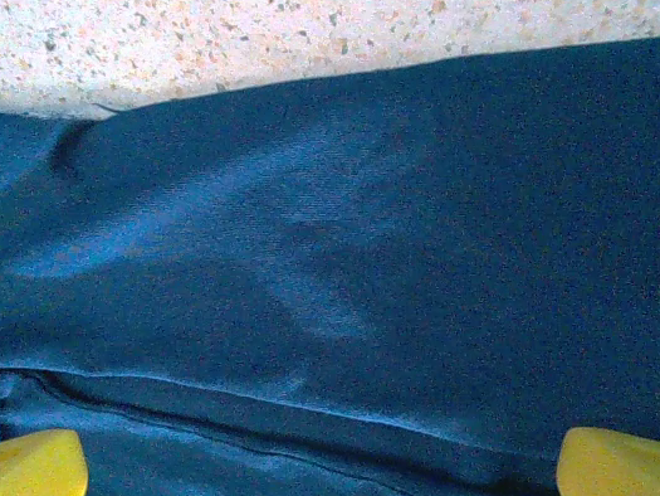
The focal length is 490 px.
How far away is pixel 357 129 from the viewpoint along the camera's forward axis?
14.8 centimetres

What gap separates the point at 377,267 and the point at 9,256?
0.521ft

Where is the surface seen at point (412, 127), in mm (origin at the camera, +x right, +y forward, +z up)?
(23, 142, 34)

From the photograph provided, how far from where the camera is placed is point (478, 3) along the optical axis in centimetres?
13.2

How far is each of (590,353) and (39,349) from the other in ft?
0.685

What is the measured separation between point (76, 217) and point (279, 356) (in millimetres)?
96

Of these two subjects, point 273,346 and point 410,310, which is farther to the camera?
point 273,346

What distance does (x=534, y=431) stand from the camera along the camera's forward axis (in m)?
0.142

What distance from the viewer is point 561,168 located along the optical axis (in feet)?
0.425

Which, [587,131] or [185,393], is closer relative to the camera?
[587,131]

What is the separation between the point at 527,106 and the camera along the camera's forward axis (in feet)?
0.427

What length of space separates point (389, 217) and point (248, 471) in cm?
11.2

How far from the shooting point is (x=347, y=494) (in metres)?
0.167

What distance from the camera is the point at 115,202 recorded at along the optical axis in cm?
18.0

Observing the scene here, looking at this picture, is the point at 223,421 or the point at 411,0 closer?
the point at 411,0

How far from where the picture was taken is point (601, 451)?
80 millimetres

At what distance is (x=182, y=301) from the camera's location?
18.2 cm

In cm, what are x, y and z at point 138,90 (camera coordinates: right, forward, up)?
(-6.9, 17.7, 5.7)

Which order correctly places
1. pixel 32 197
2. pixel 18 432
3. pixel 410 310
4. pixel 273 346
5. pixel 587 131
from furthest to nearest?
1. pixel 18 432
2. pixel 32 197
3. pixel 273 346
4. pixel 410 310
5. pixel 587 131

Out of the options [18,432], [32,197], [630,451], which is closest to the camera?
[630,451]

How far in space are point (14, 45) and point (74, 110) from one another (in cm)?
4.0

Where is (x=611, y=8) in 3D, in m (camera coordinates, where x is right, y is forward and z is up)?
(0.067, 0.122, 0.057)

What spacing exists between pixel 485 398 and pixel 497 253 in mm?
44
